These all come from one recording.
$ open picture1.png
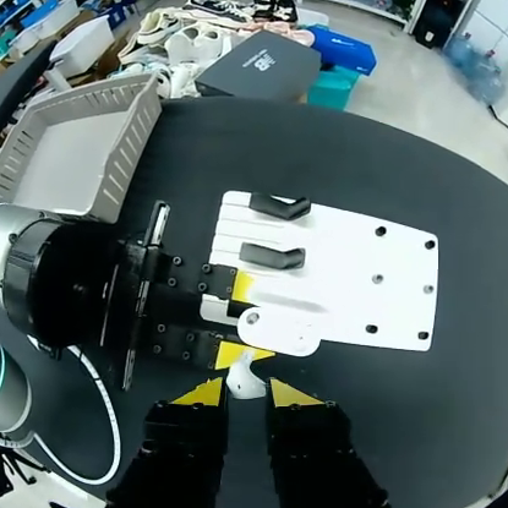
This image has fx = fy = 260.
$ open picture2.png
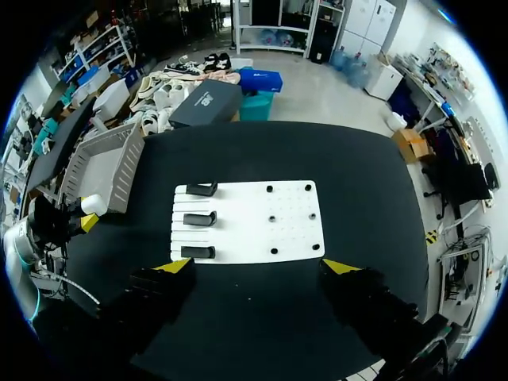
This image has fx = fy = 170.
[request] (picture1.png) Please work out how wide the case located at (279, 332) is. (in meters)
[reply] 0.024 meters.
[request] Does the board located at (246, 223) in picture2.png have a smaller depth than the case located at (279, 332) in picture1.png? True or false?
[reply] False.
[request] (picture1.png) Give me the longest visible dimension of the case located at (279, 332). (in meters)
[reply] 0.050 meters.
